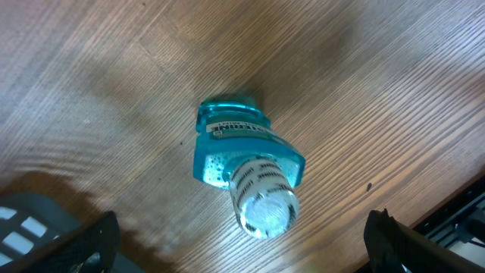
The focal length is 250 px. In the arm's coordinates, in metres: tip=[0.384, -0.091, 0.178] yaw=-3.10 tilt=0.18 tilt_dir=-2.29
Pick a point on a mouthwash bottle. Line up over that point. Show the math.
Mouthwash bottle: at (248, 162)
Spot straight below the gripper: (233, 186)
Error right in the picture ≈ 0.009 m
Error up in the picture ≈ 0.007 m
Picture right, in the arm's axes = (cos(yaw), sin(yaw)) = (cos(-3.10), sin(-3.10)) = (-0.999, -0.042)
Picture up, in the arm's axes = (-sin(yaw), cos(yaw)) = (0.042, -0.999)
Move = error right × picture right + error up × picture up = 0.009 × (-0.999, -0.042) + 0.007 × (0.042, -0.999) = (-0.009, -0.007) m
Target = tip + move = (0.384, -0.091) + (-0.009, -0.007) = (0.375, -0.098) m
Distance to move = √((-0.009)² + (-0.007)²) = 0.011 m
Lined up already (within 0.02 m)? 0.011 < 0.02, so yes
